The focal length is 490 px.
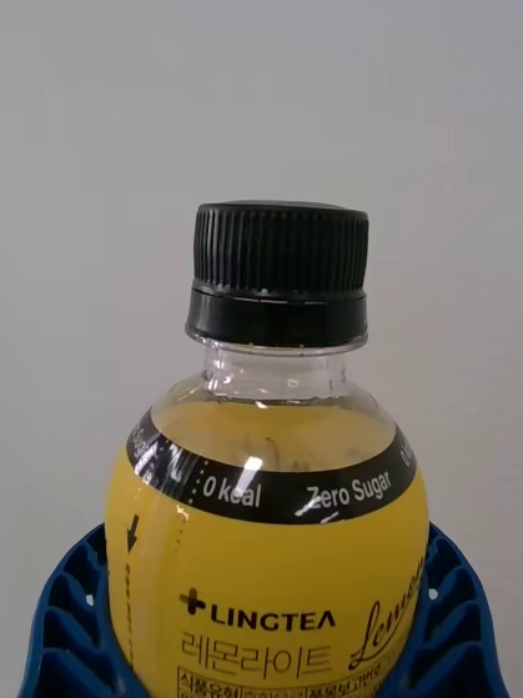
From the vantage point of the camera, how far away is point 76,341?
0.387 meters

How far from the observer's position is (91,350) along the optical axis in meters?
0.383

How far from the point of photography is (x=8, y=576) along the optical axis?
42.4 cm

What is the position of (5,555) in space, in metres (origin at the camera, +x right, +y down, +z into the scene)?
(-0.223, 0.180, 0.423)

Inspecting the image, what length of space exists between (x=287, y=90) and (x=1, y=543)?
434mm

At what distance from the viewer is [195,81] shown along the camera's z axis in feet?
1.161

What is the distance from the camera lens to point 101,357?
381 mm

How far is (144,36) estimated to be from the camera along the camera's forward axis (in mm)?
363

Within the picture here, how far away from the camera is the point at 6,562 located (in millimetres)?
423

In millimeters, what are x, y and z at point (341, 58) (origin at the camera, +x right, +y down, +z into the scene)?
(53, -195, 325)

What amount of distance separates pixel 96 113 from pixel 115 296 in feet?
0.468

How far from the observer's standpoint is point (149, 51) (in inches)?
14.27

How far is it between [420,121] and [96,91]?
0.796 feet

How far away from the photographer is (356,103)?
32.4cm

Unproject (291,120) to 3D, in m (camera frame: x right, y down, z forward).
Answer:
(0.021, -0.158, 0.337)
